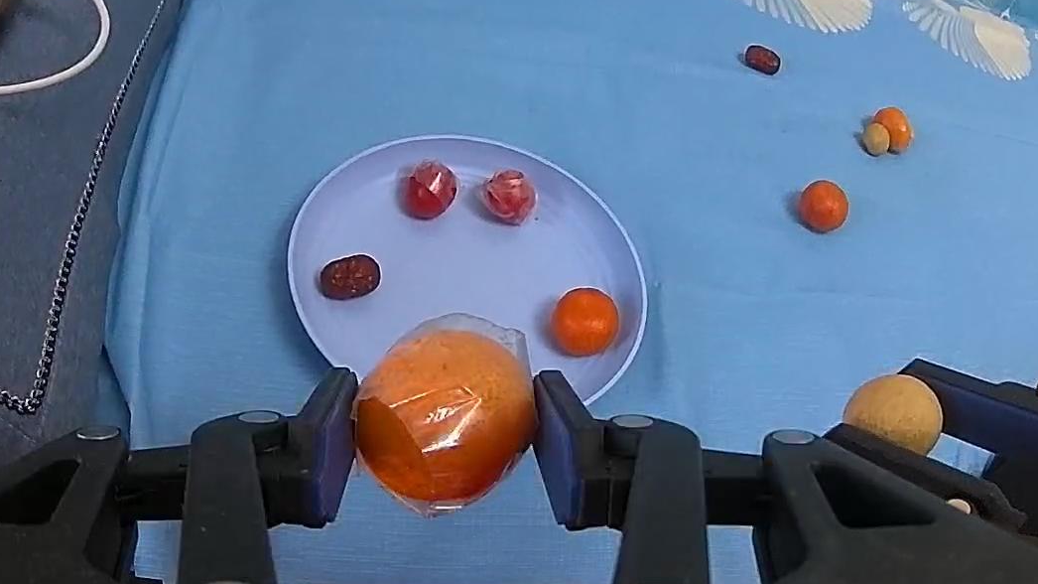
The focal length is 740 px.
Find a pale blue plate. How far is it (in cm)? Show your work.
Location: (461, 263)
Opposite edges: (290, 241), (645, 284)
Apparent size = sqrt((645 - 290)**2 + (284 - 241)**2) = 358 px
Real size ~ 20.4 cm
Depth = focal length * real size / apparent size = 740 * 20.4 / 358 = 42.2 cm
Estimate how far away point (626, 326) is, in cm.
40.1
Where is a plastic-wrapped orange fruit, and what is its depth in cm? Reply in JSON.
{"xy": [446, 415], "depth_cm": 12.6}
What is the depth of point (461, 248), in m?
0.436
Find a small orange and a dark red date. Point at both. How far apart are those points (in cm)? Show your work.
Small orange: pixel (583, 326), depth ~ 38.8 cm
Dark red date: pixel (351, 277), depth ~ 38.9 cm
Gap across the image ~ 12.6 cm
Depth gap = 38.9 - 38.8 = 0.1 cm
Total distance = sqrt(gap across the image**2 + depth gap**2) = sqrt(12.6**2 + 0.1**2) = 12.6 cm
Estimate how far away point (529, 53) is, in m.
0.579
